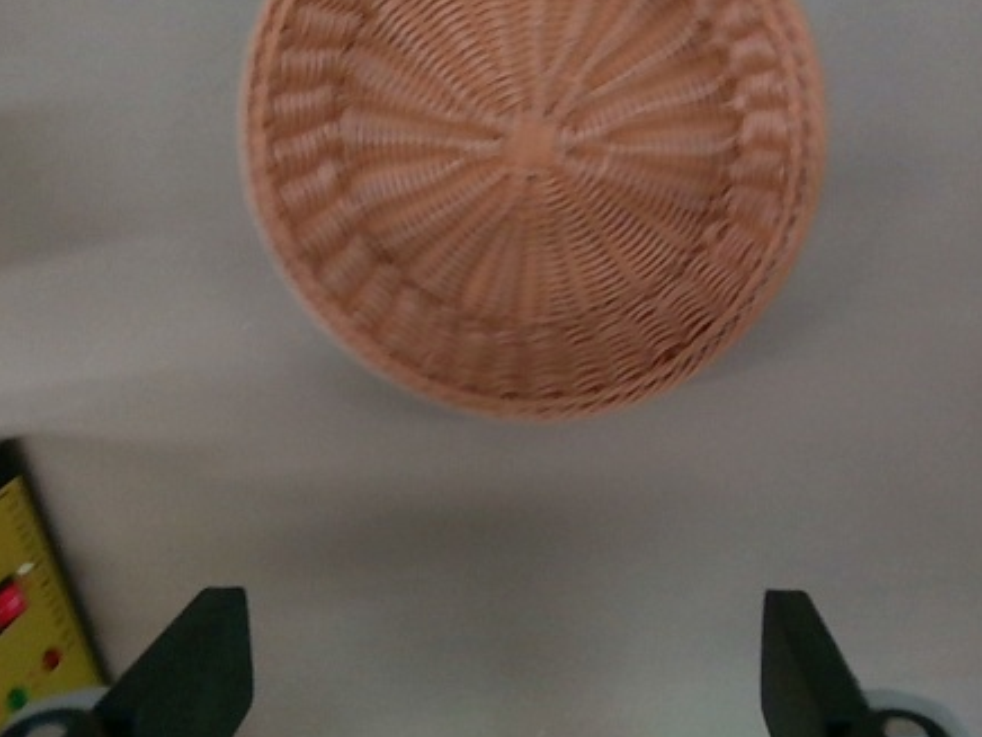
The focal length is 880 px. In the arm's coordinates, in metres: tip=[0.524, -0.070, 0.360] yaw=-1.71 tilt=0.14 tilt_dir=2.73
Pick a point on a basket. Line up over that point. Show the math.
Basket: pixel (534, 120)
Spot straight below the gripper: (575, 234)
Error right in the image ≈ -0.021 m
Error up in the image ≈ 0.064 m
Image right, in the arm's axes = (cos(yaw), sin(yaw)) = (cos(-1.71), sin(-1.71)) = (-0.139, -0.990)
Image up, in the arm's axes = (-sin(yaw), cos(yaw)) = (0.990, -0.139)
Move = error right × image right + error up × image up = -0.021 × (-0.139, -0.990) + 0.064 × (0.990, -0.139) = (0.066, 0.012) m
Target = tip + move = (0.524, -0.070) + (0.066, 0.012) = (0.590, -0.058) m
Distance to move = √(0.066² + 0.012²) = 0.067 m
Already lined up (within 0.02 m)? 0.067 ≥ 0.02, so no
